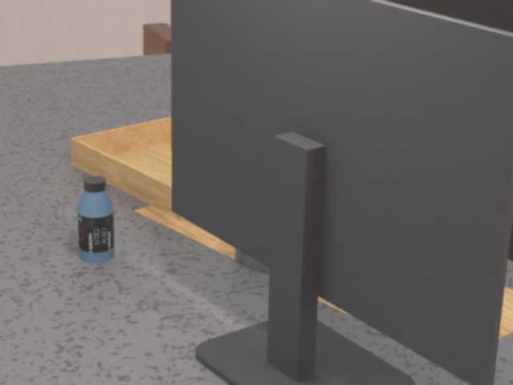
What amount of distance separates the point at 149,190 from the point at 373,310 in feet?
2.19

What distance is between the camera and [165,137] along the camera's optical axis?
2.00 meters

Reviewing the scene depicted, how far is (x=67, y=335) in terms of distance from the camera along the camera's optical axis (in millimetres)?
1330

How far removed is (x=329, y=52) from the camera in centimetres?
110.8

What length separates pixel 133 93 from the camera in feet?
7.59

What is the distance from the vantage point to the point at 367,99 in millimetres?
1076

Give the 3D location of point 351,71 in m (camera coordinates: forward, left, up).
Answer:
(1.087, -0.093, 0.118)

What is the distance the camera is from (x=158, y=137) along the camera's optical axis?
1.99 m

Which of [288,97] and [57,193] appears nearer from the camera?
[288,97]

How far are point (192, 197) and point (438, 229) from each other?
0.42 m

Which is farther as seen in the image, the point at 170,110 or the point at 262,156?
the point at 170,110

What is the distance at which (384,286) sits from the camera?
111.1cm

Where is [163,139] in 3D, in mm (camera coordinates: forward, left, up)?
(2003, 167, 95)

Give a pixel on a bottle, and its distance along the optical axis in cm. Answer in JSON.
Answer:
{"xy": [95, 221], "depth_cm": 150.4}

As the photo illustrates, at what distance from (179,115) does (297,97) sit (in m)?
0.24

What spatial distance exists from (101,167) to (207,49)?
585 mm

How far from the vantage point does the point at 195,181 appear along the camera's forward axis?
1.36 metres

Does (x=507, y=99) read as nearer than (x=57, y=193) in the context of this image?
Yes
